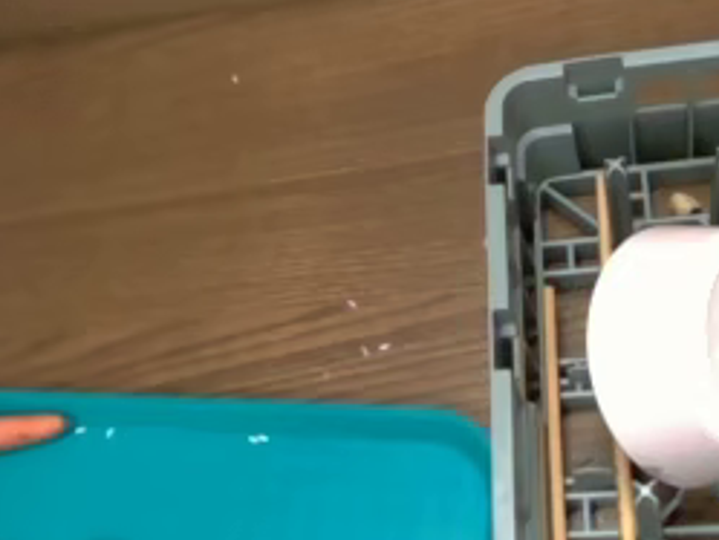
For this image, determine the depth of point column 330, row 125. 633 millimeters.
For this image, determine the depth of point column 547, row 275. 505 millimeters.
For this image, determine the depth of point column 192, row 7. 715 millimeters.
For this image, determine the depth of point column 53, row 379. 600 millimeters.
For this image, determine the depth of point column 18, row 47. 767 millimeters.
